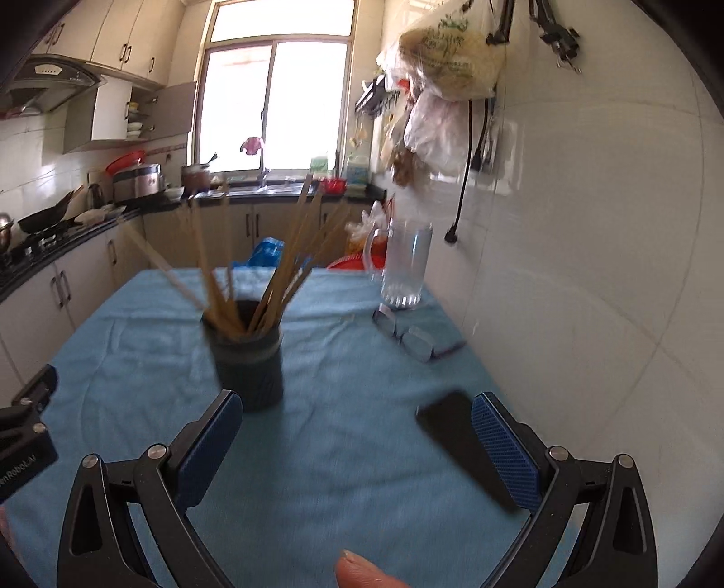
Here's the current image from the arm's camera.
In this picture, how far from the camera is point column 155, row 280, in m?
Approximately 0.510 meters.
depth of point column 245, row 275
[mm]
566 millimeters.
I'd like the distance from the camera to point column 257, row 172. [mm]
Approximately 1755 millimeters.
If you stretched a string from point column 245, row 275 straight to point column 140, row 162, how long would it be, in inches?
roughly 68.9 inches
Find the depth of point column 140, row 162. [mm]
1279 millimeters or so.
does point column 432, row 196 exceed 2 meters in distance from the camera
no
